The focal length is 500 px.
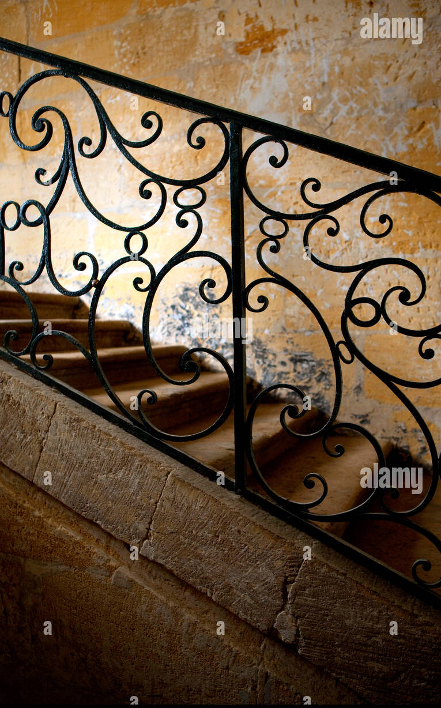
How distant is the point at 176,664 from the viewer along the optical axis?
150 centimetres

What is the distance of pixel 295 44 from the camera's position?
2.80 m

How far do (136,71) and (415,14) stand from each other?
65.7 inches

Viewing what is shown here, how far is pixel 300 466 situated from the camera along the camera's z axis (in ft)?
7.00

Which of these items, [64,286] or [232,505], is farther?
[64,286]

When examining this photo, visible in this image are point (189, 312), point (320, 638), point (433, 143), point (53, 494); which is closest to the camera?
point (320, 638)

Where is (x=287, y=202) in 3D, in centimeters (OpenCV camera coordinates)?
(38, -86, 285)

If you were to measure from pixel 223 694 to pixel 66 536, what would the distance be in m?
0.66

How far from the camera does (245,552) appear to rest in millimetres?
1382

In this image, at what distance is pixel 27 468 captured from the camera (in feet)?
5.25

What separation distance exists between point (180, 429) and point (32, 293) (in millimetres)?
1249

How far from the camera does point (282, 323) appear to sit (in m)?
2.90

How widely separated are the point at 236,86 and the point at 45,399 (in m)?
2.29

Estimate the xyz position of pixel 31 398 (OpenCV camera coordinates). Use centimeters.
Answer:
(-60, 14, 159)

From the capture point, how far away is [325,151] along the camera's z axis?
1342 mm

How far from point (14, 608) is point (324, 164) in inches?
99.0

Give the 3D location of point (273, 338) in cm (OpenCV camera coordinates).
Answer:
(31, -9, 292)

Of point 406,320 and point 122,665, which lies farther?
point 406,320

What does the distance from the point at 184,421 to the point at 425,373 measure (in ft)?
4.15

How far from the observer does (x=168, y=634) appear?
1.50m

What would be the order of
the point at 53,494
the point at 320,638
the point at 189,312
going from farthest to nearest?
the point at 189,312 > the point at 53,494 > the point at 320,638

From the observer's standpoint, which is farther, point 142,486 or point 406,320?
point 406,320

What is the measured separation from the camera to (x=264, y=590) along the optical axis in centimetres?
138
